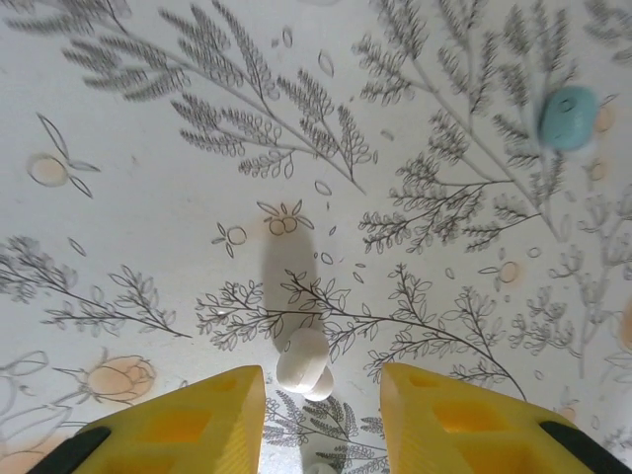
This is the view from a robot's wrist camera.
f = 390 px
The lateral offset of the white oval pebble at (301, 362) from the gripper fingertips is 6 mm left.
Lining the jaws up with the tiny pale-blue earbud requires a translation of 86 mm right and 56 mm up.
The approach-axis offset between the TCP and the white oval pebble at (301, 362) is 25 mm.
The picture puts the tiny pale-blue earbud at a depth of 130 mm.
